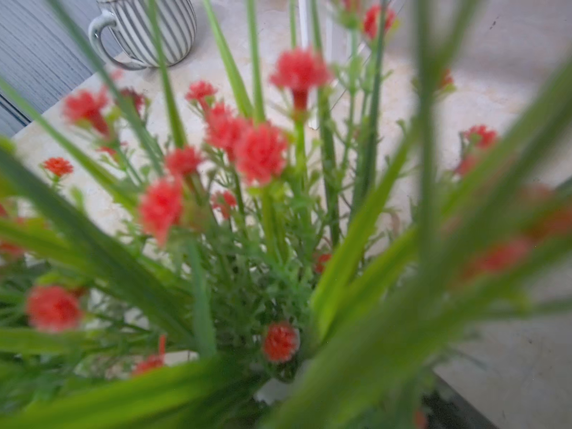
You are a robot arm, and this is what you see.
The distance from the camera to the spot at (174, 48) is 298 mm.
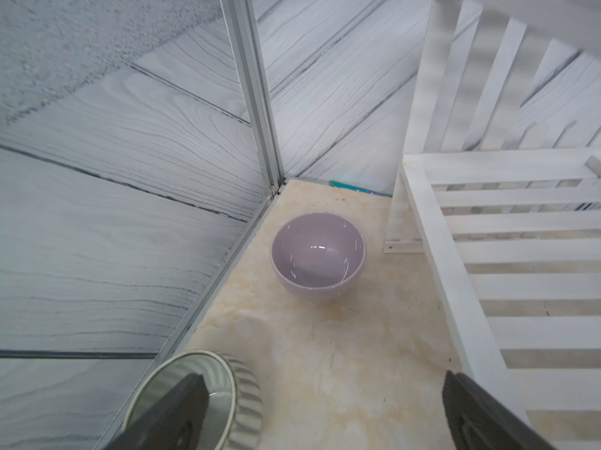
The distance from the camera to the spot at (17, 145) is 198 mm.
